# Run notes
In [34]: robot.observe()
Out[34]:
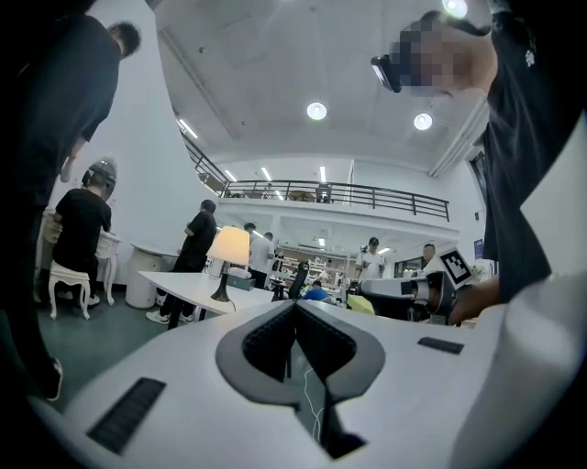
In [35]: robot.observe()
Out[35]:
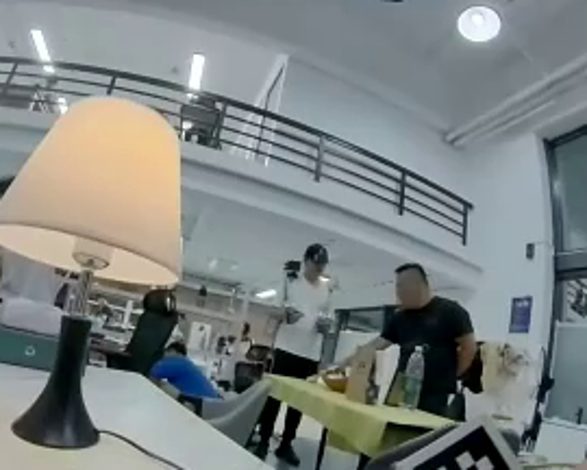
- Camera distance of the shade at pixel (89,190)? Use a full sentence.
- In camera coordinates, the shade at pixel (89,190) has a depth of 0.24 meters.
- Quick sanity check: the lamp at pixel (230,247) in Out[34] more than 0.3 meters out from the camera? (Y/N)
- Y
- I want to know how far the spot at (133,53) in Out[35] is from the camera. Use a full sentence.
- In camera coordinates, the spot at (133,53) in Out[35] has a depth of 4.18 meters.
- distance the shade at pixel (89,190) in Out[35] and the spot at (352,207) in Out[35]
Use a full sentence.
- The Euclidean distance from the shade at pixel (89,190) in Out[35] to the spot at (352,207) in Out[35] measures 4.02 meters.
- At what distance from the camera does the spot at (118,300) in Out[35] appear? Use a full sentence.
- The spot at (118,300) in Out[35] lies at roughly 3.26 meters from the camera.
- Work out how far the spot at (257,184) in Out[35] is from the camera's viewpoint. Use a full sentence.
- The scene depth at the spot at (257,184) in Out[35] is 3.74 meters.
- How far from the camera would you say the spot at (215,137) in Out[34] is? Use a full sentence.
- Measured from the camera, the spot at (215,137) in Out[34] is 4.45 meters away.
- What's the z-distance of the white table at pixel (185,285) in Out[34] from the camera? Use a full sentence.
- Looking through the camera, the white table at pixel (185,285) in Out[34] is about 0.61 meters away.
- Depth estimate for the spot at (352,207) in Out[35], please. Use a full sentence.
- From where the picture was taken, the spot at (352,207) in Out[35] is about 4.16 meters away.
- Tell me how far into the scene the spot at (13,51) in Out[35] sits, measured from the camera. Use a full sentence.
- The distance from the camera to the spot at (13,51) in Out[35] is 3.54 meters.
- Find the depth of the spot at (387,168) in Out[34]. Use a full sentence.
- The distance between the lens and the spot at (387,168) in Out[34] is 3.92 meters.
